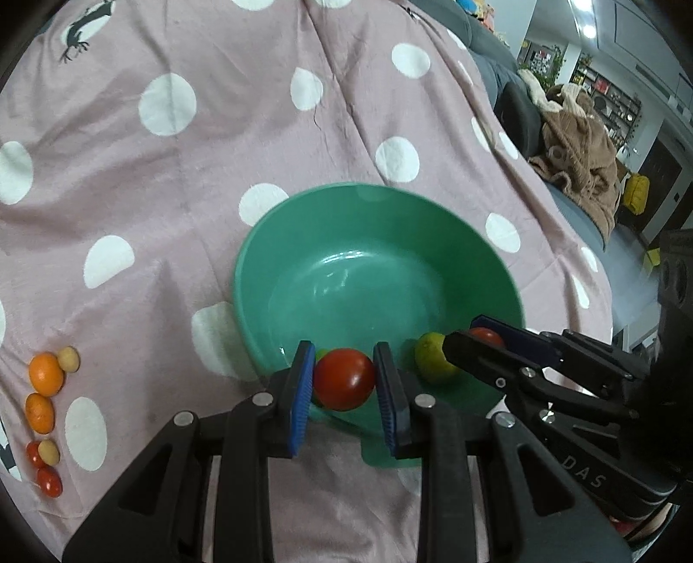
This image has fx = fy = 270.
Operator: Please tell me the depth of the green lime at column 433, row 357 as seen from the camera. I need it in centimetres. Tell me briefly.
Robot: 18.9cm.
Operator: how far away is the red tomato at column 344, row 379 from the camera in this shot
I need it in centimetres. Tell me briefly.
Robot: Around 10.3cm.
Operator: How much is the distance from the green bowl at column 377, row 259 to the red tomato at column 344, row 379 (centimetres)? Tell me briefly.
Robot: ~17.8cm
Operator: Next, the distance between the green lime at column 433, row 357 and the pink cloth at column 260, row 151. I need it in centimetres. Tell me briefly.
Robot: That's roughly 30.7cm.
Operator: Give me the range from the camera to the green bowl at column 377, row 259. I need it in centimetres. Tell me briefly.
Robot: 26.7cm from the camera.
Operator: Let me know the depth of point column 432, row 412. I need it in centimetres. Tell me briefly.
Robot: 7.0cm, roughly.
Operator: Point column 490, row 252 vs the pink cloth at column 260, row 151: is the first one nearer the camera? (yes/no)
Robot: yes
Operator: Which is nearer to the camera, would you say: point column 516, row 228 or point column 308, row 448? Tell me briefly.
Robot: Point column 308, row 448 is nearer.
